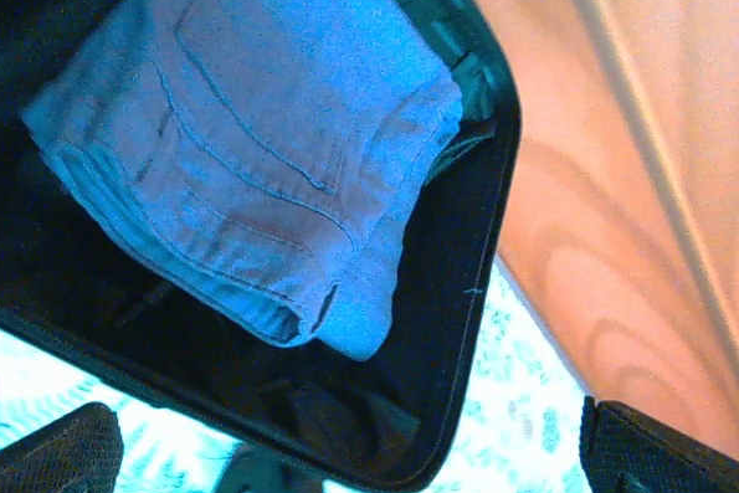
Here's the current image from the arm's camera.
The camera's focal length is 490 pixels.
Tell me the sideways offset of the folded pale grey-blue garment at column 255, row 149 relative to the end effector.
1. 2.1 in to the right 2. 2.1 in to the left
2
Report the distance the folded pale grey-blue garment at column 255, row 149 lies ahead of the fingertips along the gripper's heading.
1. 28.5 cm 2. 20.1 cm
2
